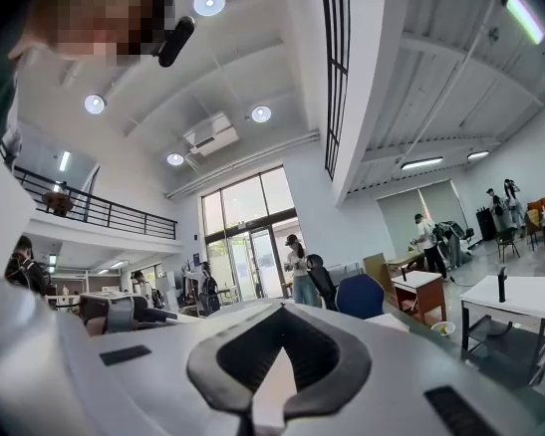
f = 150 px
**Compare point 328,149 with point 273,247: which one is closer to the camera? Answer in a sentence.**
In this photo, of point 328,149 and point 273,247, the one closer to the camera is point 328,149.

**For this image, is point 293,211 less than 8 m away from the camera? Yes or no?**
yes

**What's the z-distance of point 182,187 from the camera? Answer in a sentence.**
The distance between the lens and point 182,187 is 5.10 m.

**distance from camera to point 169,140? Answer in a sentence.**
The z-distance from the camera to point 169,140 is 4.42 m.

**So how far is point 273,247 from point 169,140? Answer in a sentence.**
Point 169,140 lies at a distance from point 273,247 of about 5.00 m.

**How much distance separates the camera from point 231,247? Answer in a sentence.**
Point 231,247 is at a depth of 4.83 m.

